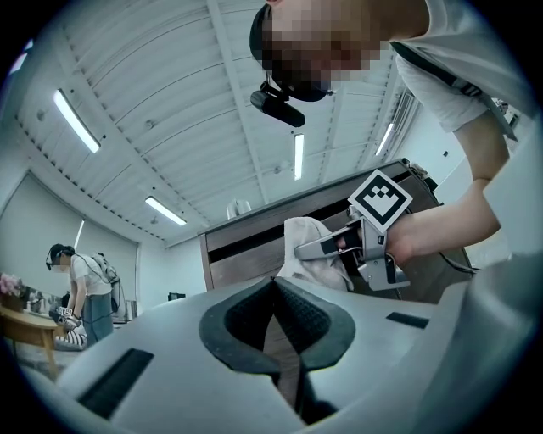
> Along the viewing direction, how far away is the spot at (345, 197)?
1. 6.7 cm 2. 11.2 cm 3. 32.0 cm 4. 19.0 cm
3. 32.0 cm
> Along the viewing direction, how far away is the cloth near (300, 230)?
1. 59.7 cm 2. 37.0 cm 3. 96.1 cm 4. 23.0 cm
4. 23.0 cm
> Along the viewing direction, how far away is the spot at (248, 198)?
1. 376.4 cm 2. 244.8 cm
1. 376.4 cm
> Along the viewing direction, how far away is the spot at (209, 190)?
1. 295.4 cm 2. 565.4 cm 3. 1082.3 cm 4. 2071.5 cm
1. 295.4 cm
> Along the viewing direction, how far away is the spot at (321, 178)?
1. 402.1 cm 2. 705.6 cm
1. 402.1 cm
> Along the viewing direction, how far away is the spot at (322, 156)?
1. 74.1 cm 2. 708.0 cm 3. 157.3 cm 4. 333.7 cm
4. 333.7 cm
